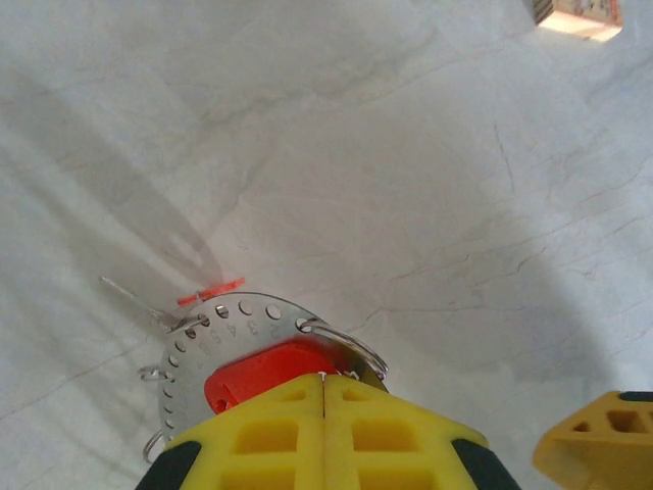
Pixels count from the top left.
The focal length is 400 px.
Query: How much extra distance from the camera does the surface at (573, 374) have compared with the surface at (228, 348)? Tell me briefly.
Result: Close to 10.7 cm.
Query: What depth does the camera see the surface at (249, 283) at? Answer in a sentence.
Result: It's about 19.0 cm away.
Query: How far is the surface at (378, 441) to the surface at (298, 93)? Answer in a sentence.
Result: That's roughly 18.2 cm.
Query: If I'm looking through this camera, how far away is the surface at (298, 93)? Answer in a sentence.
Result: I'd say 21.1 cm.
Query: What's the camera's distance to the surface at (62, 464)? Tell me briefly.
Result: 15.9 cm, roughly.
